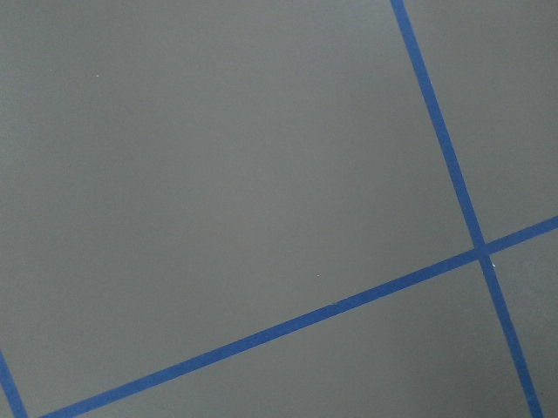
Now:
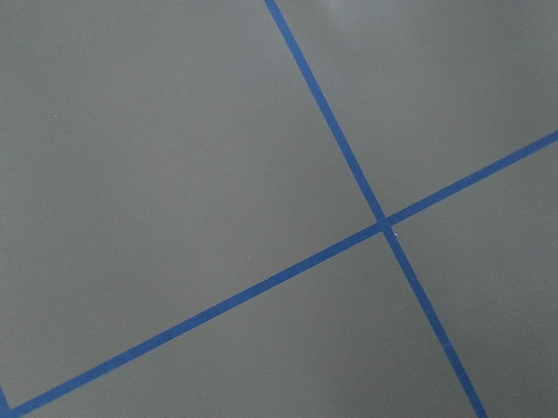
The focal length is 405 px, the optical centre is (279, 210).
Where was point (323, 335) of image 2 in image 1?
[394, 373]
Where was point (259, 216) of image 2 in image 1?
[335, 227]
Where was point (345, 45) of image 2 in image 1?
[466, 21]
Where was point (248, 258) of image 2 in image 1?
[317, 275]
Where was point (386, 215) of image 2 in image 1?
[486, 241]
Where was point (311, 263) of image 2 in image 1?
[390, 289]
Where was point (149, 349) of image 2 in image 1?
[192, 369]
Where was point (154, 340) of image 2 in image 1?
[199, 359]
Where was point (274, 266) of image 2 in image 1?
[346, 288]
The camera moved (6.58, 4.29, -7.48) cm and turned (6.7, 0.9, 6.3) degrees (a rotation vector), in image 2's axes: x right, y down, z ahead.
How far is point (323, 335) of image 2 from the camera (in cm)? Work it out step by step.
In image 1: (394, 373)
Lens distortion: small
Without the rotation = (394, 373) rotated by (-6.7, -0.9, -6.3) degrees = (414, 416)
Disparity in x = 414 - 323 = 91 px
Pixels from centre = 414 - 279 = 135 px
Depth = (focal length × move right - pixels from centre × move ahead) / disparity = (405 × 6.58 - 135 × (-7.48)) / 91 = (2664.9 - (-1009.8)) / 91 = 3674.7 / 91 = 40.4 cm
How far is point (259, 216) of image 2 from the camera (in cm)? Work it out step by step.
In image 1: (335, 227)
Lens distortion: small
Without the rotation = (335, 227) rotated by (-6.7, -0.9, -6.3) degrees = (333, 269)
Disparity in x = 333 - 259 = 74 px
Pixels from centre = 333 - 279 = 54 px
Depth = (focal length × move right - pixels from centre × move ahead) / disparity = (405 × 6.58 - 54 × (-7.48)) / 74 = (2664.9 - (-403.92)) / 74 = 3068.82 / 74 = 41.5 cm
